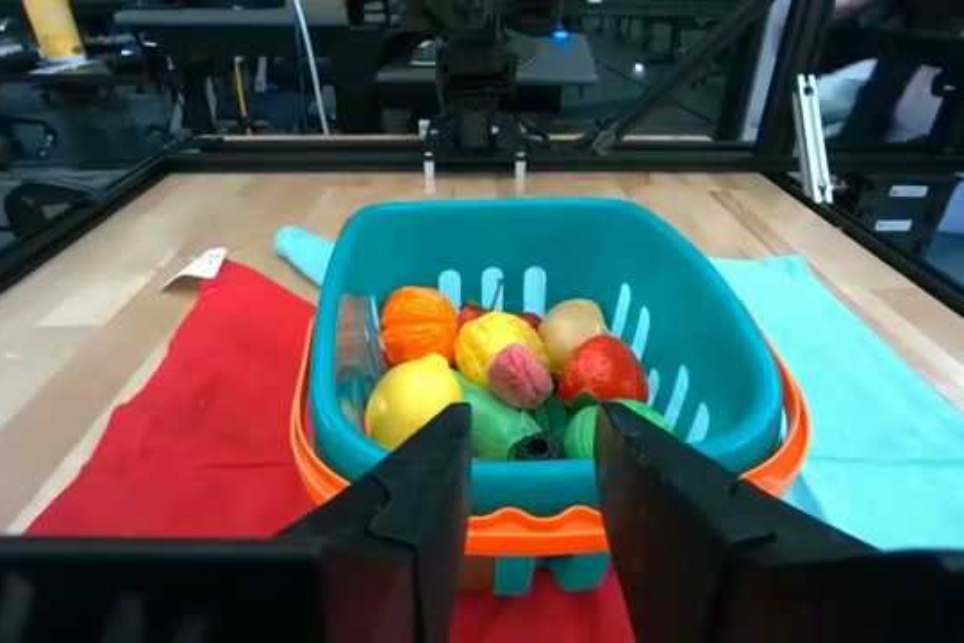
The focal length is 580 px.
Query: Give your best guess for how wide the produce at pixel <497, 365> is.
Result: 3.0 cm
